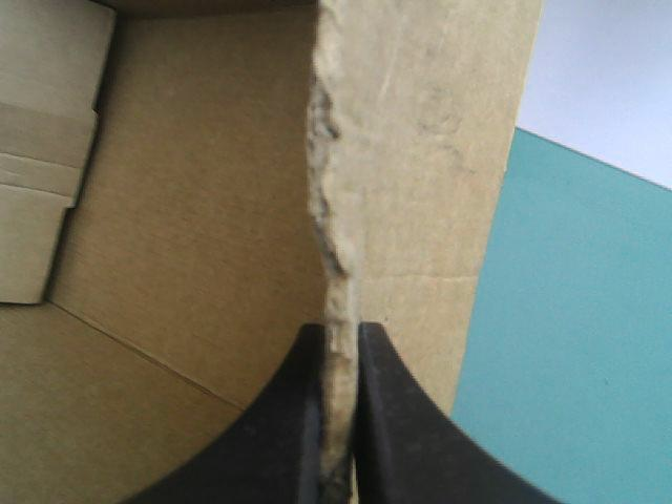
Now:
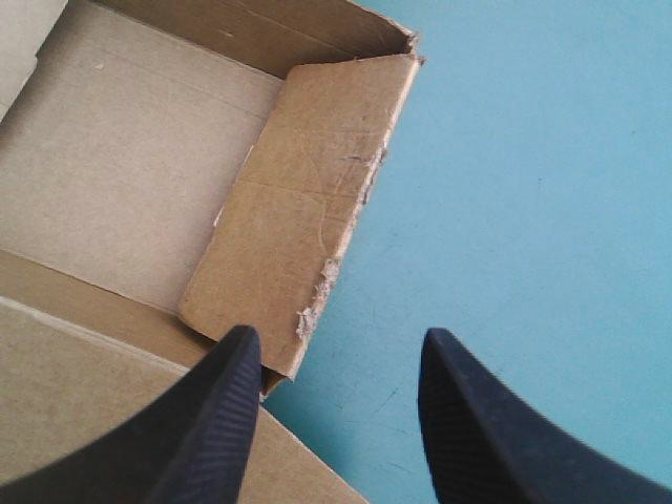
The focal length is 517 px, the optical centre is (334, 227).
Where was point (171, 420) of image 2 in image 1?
on the gripper
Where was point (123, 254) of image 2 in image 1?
hidden
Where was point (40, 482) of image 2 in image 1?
on the gripper
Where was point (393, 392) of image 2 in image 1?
out of view
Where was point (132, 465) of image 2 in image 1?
on the gripper
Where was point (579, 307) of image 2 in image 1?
out of view
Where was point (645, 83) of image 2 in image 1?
out of view
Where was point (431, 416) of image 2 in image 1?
on the gripper
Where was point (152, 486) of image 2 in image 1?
on the gripper
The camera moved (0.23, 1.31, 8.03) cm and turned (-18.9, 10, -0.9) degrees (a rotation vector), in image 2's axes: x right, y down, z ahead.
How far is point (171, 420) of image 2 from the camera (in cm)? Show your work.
Same point in image 1: it moves with the camera, so can't triangulate
Estimated depth ~ 7.9 cm
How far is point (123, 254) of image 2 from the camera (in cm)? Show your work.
Same point in image 1: hidden, so can't triangulate
Estimated depth ~ 32.7 cm
